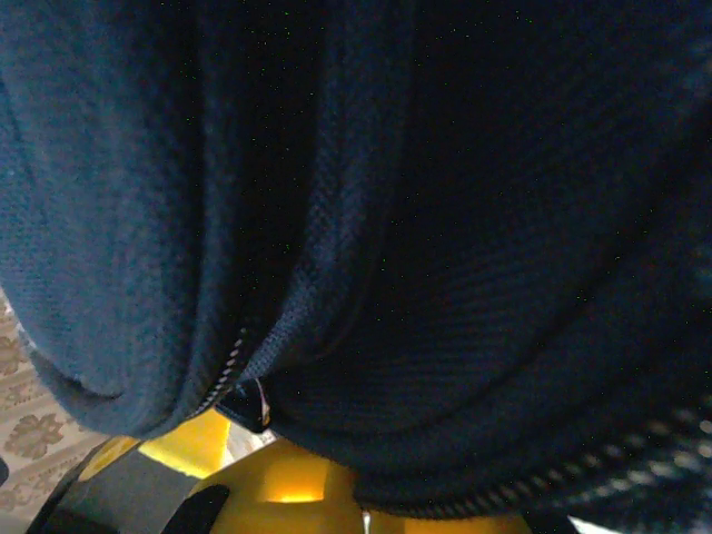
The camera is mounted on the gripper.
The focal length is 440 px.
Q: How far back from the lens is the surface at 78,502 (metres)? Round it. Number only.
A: 0.16
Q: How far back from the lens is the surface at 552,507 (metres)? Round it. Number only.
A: 0.05
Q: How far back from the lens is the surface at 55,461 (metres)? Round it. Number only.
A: 0.64
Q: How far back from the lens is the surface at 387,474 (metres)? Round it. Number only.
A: 0.06
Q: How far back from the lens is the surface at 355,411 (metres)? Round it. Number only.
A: 0.06
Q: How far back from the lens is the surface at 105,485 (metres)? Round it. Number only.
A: 0.17
